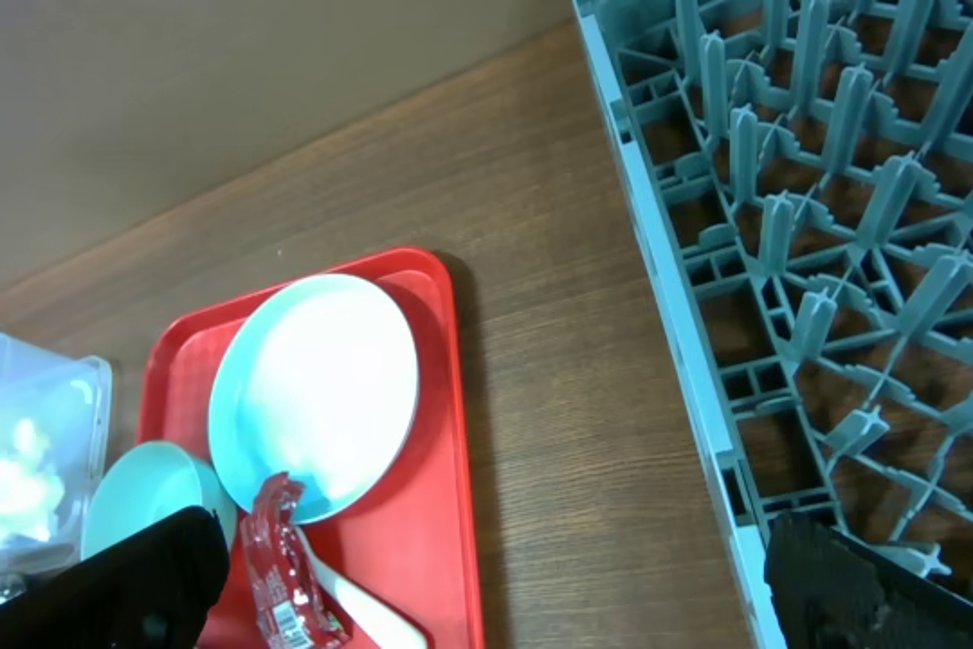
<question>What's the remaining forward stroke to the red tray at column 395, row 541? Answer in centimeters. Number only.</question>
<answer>21.6</answer>
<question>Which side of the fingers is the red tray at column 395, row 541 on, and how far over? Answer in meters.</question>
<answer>left by 0.064</answer>
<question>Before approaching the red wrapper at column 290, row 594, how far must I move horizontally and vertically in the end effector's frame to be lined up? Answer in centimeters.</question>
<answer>left by 12.8, then down by 23.8</answer>
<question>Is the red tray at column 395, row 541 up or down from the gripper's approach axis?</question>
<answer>down</answer>
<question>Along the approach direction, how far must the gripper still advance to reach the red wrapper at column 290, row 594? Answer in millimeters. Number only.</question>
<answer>191</answer>
